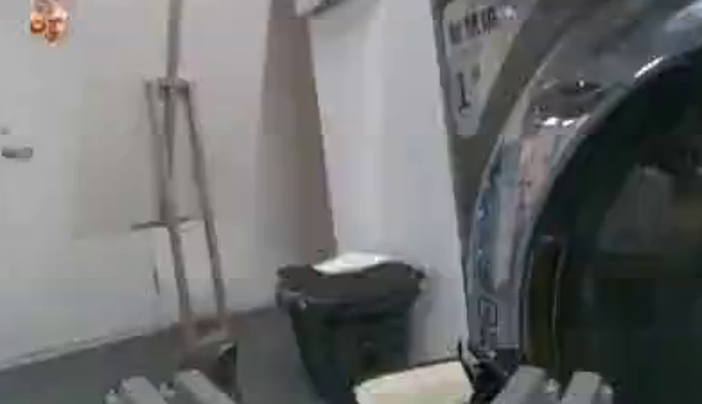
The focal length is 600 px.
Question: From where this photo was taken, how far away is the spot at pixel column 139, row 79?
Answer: Approx. 147.2 centimeters

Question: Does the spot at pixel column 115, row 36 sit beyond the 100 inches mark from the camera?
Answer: No

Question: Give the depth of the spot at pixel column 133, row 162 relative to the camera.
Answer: Approx. 151.4 centimeters

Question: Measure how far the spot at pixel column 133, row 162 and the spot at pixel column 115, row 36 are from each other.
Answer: Approx. 31.3 centimeters

